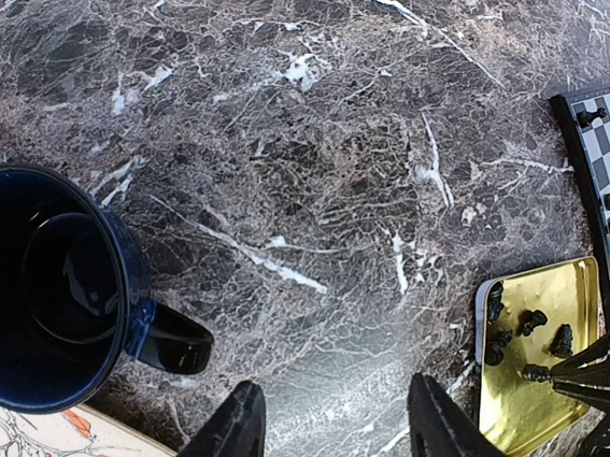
If we only count the gripper's forward direction, how far is the board located at 609,153 from the fingertips? Give it in m. Answer in a sentence.
Only counting the approach direction, the board located at 609,153 is forward of the fingertip plane by 0.266 metres.
According to the camera on the gripper, do we move up or down to point at the gold tray located at 523,413? Answer in a sentence.
For the fingers to point right at the gold tray located at 523,413, the wrist-cam view says move down.
how far do the fingers have to go forward to get to the gold tray located at 523,413
Give it in m. Answer in a sentence.
For the fingertips to be even with the gold tray located at 523,413, the arm must advance 0.100 metres.
Which way is the gold tray located at 523,413 from the gripper, left or right? Answer in a sentence.
To grasp the gold tray located at 523,413, the jaws have to slide right.
hmm, the dark blue mug... left of my hand or right? Answer in a sentence.
With respect to the fingers, the dark blue mug is located on the left.
Need depth of the dark blue mug from the camera. Give it in m. Answer in a sentence.
The z-distance from the camera to the dark blue mug is 0.163 metres.
how far left-right is the board located at 609,153 relative to the hand
Give it in m. Answer in a sentence.
The off-center distance of the board located at 609,153 from the gripper centerline is 0.315 metres right.
